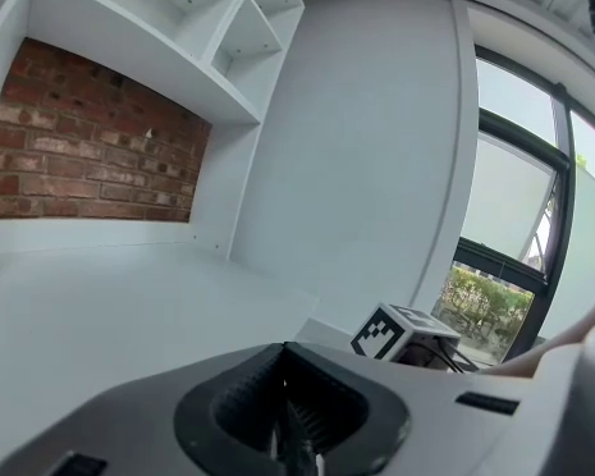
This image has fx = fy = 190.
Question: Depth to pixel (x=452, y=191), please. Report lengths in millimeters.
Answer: 696

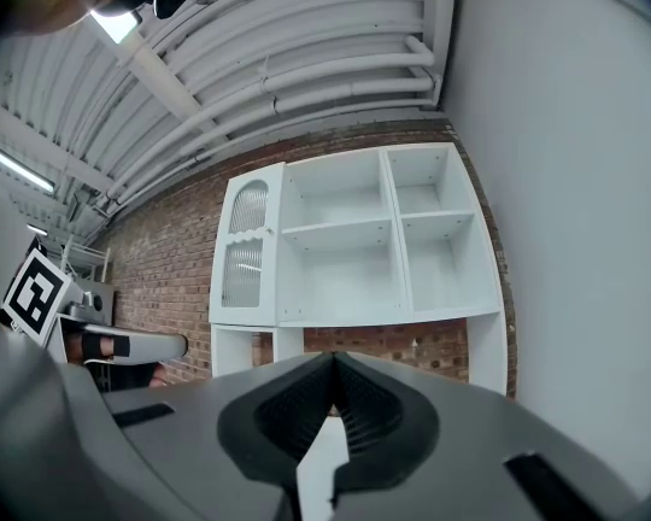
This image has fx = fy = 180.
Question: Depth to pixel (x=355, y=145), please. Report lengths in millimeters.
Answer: 1070

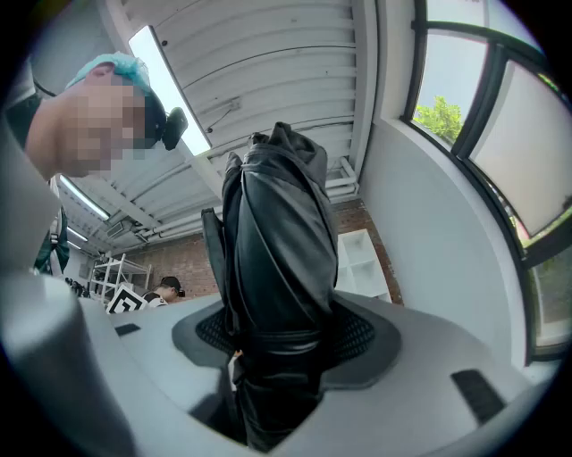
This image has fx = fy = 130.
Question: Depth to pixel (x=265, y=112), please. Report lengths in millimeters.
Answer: 1110

